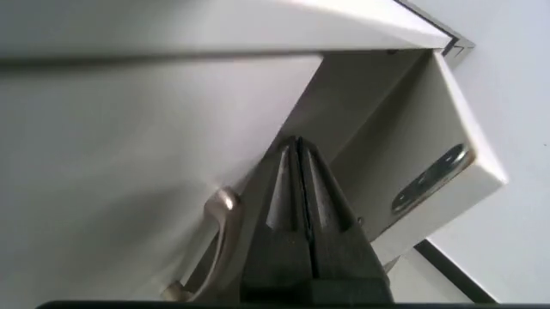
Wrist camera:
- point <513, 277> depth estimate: 34.1 in.
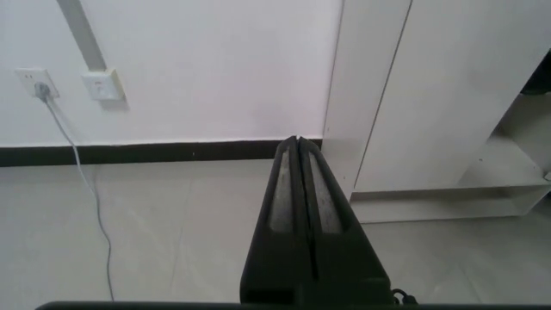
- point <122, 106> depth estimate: 31.1 in.
